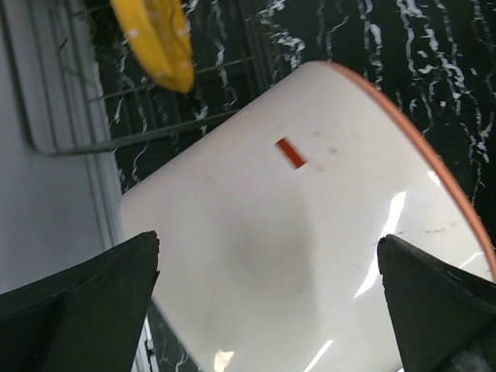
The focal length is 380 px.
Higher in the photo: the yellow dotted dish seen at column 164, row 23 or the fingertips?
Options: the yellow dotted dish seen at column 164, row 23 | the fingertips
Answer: the yellow dotted dish seen at column 164, row 23
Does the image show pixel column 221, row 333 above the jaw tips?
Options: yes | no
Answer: no
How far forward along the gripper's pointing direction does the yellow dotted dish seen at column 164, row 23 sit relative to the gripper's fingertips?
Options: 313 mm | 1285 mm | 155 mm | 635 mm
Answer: 313 mm
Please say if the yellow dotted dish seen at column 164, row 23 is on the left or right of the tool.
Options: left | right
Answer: left
